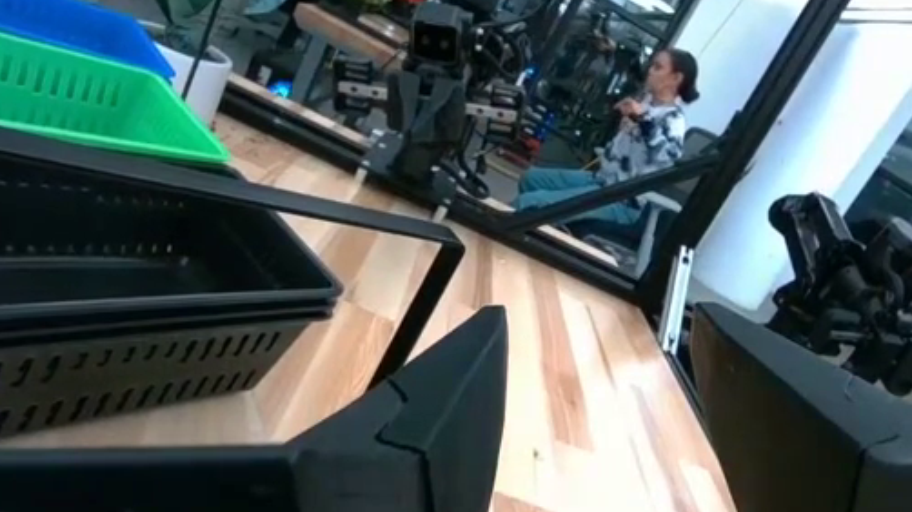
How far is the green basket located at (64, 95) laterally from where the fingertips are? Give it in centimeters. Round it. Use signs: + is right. -28
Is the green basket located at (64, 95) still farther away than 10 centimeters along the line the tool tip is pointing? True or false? true
